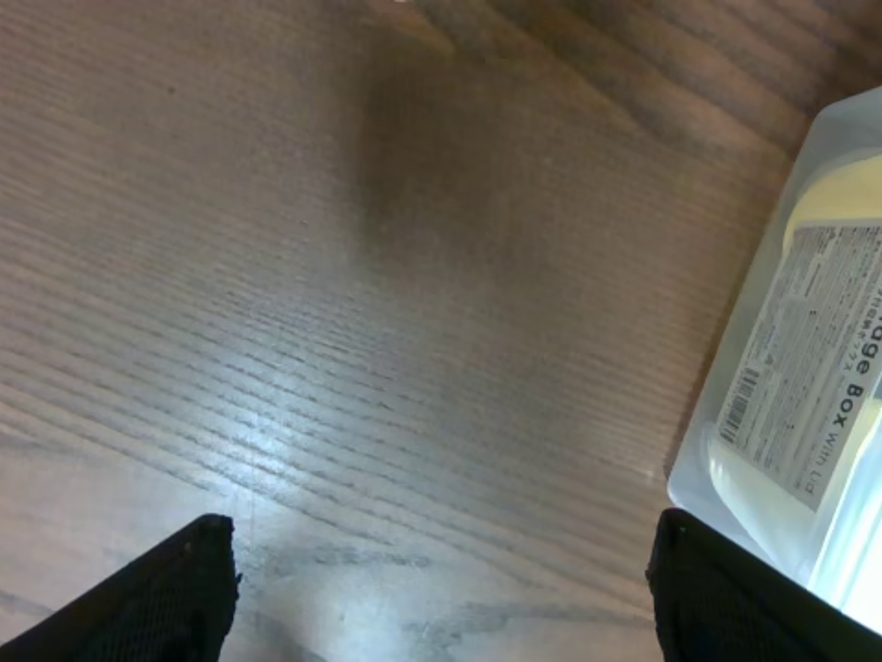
Input: The container located at (849, 438) left of the gripper? Reply YES or NO.
Output: NO
Input: How far forward must the end effector still travel before its fingertips draw even with the container located at (849, 438)? Reply in plain English.
Output: 52 mm or so.
